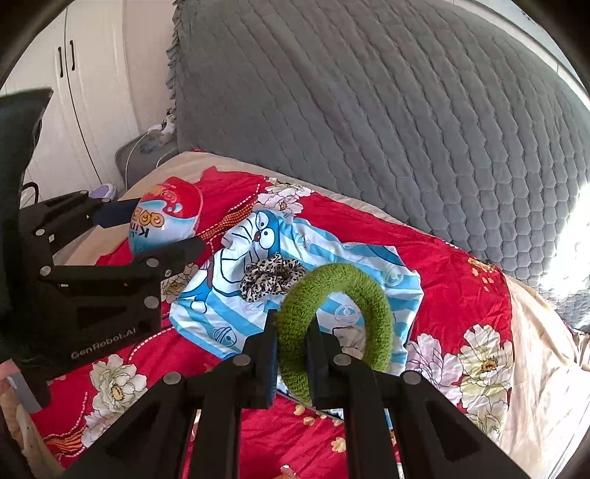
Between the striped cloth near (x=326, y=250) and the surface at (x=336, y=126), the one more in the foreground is the striped cloth near (x=326, y=250).
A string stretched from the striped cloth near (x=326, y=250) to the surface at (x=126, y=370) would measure thirty-nine centimetres.
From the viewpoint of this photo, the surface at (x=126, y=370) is twenty-six centimetres away.
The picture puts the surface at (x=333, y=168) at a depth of fifty-six centimetres.
